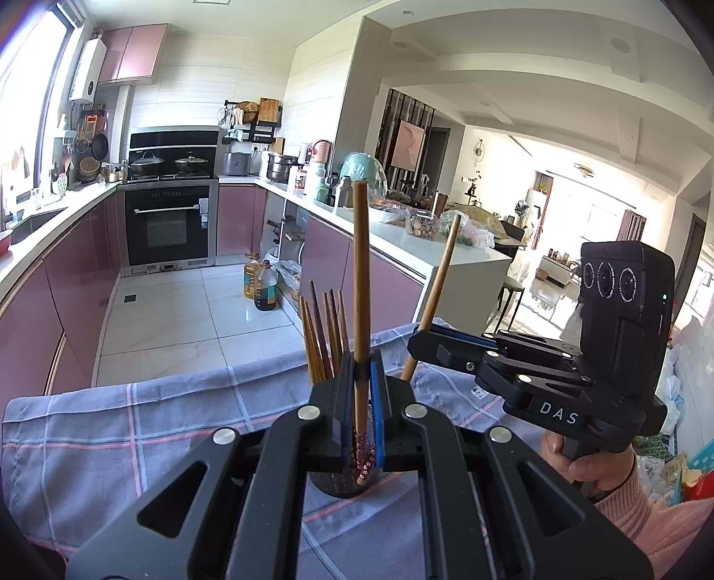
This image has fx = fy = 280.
Point to the chopstick holder. If it isn't there, say "None". <338, 484>
